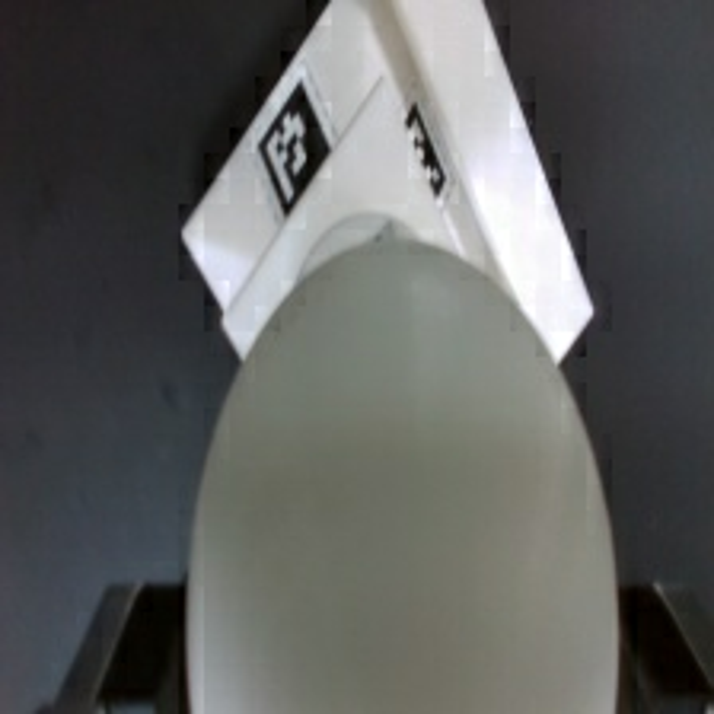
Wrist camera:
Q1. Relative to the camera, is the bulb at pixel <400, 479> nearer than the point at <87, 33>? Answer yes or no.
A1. Yes

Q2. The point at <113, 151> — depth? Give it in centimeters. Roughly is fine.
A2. Around 18 cm

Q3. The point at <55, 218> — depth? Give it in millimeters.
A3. Around 187 mm

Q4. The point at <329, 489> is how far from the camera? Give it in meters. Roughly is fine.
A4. Around 0.07 m

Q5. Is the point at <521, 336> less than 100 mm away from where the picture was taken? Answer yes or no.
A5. Yes

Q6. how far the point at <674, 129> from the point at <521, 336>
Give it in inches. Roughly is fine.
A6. Around 7 in

